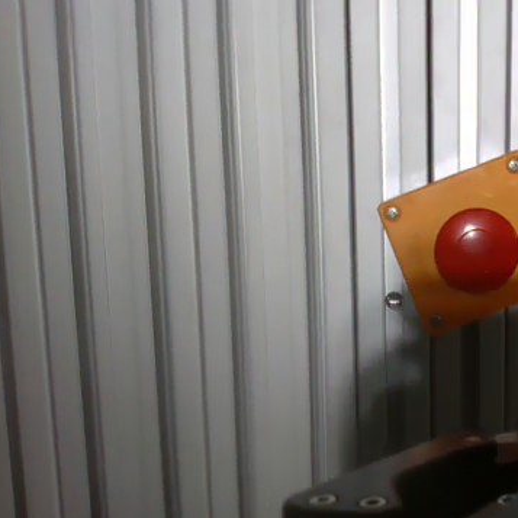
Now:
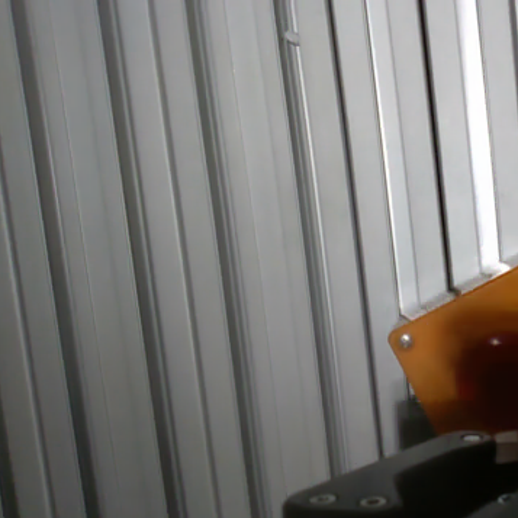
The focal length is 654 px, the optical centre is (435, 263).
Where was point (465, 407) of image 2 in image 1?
[434, 292]
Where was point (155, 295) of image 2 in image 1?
[160, 176]
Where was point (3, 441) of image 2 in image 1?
[7, 297]
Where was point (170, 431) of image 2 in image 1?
[164, 302]
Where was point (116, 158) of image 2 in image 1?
[133, 45]
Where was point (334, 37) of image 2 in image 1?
out of view
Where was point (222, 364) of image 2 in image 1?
[217, 246]
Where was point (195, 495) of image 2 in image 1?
[182, 361]
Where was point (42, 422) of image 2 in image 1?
[45, 283]
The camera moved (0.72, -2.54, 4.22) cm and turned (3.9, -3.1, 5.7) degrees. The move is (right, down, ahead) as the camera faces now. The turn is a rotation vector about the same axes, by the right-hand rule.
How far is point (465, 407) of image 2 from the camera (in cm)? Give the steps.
Match in image 1: (434, 292)
Lens distortion: small
Without the rotation = (434, 292) rotated by (-3.9, 3.1, -5.7) degrees = (475, 335)
Shift in y = 335 - 407 = -72 px
Pixels from centre = 335 - 263 = 72 px
Depth = (focal length * move down - pixels from centre * move ahead) / shift = (654 * (-2.54) - 72 * 4.22) / (-72) = (-1661.16 - 303.84) / (-72) = -1965 / (-72) = 27.3 cm
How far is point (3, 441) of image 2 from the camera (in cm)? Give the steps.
Match in image 1: (7, 297)
Lens distortion: small
Without the rotation = (7, 297) rotated by (-3.9, 3.1, -5.7) degrees = (60, 380)
Shift in y = 380 - 441 = -61 px
Pixels from centre = 380 - 263 = 117 px
Depth = (focal length * move down - pixels from centre * move ahead) / shift = (654 * (-2.54) - 117 * 4.22) / (-61) = (-1661.16 - 493.74) / (-61) = -2154.9 / (-61) = 35.3 cm
